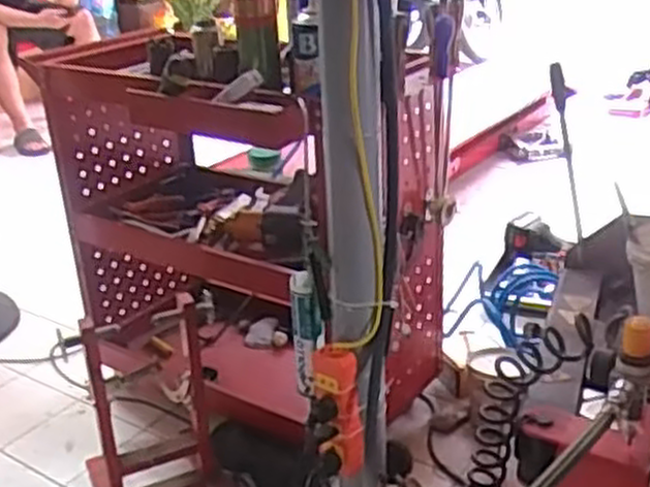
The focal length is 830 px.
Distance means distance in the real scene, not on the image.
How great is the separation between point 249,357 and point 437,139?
29.82 inches

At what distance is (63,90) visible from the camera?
1.667m

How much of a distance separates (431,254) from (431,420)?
352 millimetres

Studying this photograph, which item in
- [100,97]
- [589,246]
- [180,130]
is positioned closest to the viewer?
[589,246]

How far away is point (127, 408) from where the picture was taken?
5.704ft

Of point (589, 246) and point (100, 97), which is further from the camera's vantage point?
point (100, 97)

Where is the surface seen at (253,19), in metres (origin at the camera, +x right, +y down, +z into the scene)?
(-0.109, -0.344, 1.267)

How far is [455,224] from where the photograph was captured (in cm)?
277.2

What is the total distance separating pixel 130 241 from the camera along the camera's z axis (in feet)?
6.286

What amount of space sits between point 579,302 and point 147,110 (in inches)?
40.93

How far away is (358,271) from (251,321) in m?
0.862

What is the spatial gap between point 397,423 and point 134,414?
21.61 inches

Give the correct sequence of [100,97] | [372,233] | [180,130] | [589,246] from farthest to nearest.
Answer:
1. [180,130]
2. [100,97]
3. [589,246]
4. [372,233]

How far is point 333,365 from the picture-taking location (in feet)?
3.956

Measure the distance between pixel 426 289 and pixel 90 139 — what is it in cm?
77.2

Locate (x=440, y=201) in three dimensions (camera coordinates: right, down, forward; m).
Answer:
(0.214, -0.077, 1.525)

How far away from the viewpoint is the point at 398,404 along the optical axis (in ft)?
5.501

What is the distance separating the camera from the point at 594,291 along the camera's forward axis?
1.386 metres

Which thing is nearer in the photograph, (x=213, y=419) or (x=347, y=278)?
(x=347, y=278)

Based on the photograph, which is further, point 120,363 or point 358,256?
point 120,363

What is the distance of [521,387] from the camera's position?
1.153 m

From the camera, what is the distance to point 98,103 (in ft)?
5.744

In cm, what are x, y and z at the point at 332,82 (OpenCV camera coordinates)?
(0.9, -20.4, 104.2)
